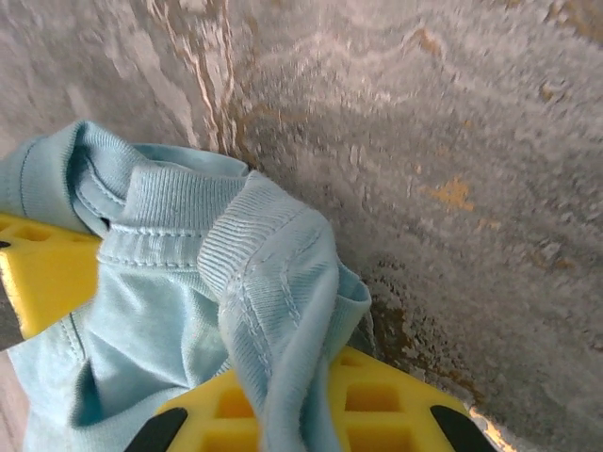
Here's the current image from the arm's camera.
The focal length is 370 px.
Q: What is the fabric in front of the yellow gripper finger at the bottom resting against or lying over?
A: the grey mottled surface
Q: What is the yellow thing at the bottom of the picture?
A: a gripper finger
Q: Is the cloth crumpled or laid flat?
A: crumpled
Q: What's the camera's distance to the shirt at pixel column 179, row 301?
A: 115 millimetres
